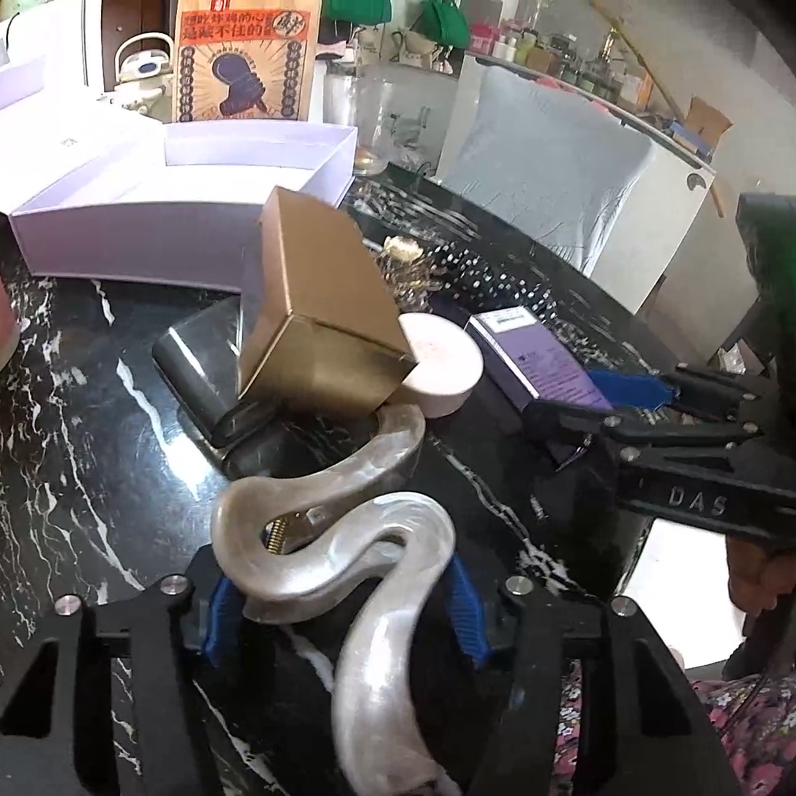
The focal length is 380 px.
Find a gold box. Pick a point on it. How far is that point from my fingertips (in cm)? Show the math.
Where the fingertips would meet: at (342, 512), depth ≈ 13.1 cm
Gold box: at (319, 324), depth ≈ 9.4 cm
Forward = object depth - fingertip depth = 9.4 - 13.1 = -3.7 cm
Right of the fingertips ≈ -0.6 cm
Down from the fingertips ≈ -5.8 cm
Total distance = sqrt(forward^2 + right^2 + down^2) = sqrt((-3.7)^2 + (-0.6)^2 + (-5.8)^2) = 6.9 cm
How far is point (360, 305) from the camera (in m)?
0.110
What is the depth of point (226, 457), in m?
0.146
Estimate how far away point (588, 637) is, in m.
0.058
